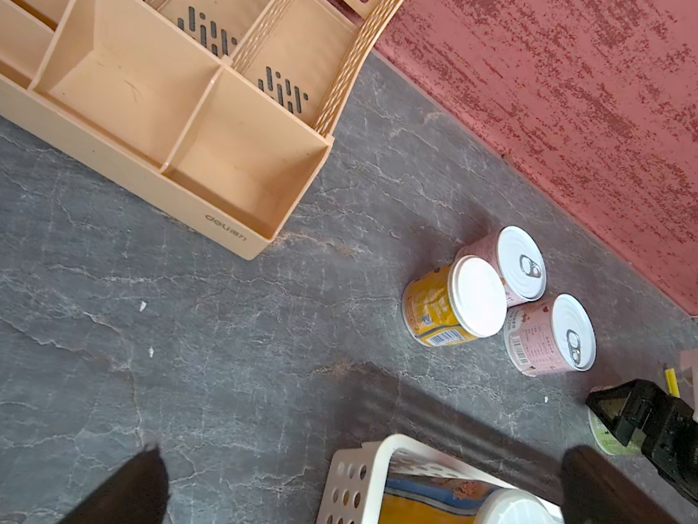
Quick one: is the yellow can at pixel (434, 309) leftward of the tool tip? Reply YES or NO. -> NO.
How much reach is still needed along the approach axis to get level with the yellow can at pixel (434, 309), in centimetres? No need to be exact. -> 23 centimetres.
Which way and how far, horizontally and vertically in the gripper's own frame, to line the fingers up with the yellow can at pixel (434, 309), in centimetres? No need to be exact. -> 6 centimetres right, then 13 centimetres down.
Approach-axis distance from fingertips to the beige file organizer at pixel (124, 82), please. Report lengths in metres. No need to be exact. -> 0.24 metres.
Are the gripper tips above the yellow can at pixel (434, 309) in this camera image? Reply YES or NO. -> NO.
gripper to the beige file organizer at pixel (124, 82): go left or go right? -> Left.
